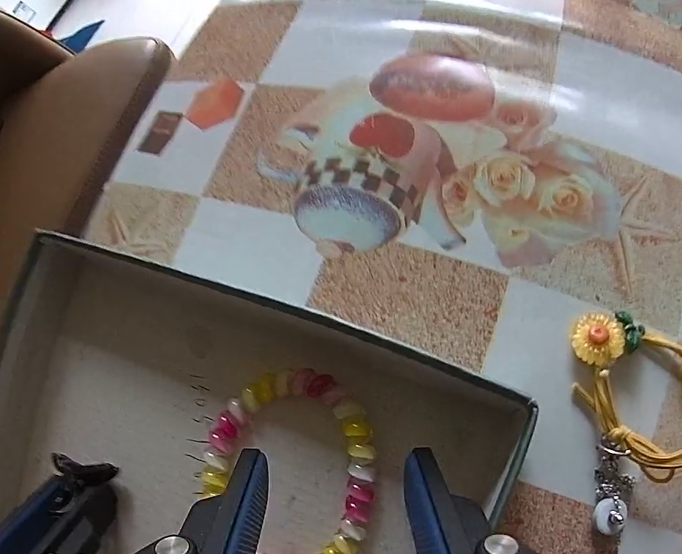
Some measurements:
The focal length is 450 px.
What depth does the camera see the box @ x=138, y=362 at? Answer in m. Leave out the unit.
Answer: 0.172
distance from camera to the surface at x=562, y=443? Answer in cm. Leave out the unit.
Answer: 12.8
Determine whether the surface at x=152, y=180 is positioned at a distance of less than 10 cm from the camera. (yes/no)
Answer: no
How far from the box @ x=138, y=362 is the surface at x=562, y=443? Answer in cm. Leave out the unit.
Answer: 16.5
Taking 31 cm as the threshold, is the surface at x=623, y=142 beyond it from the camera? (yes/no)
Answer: no
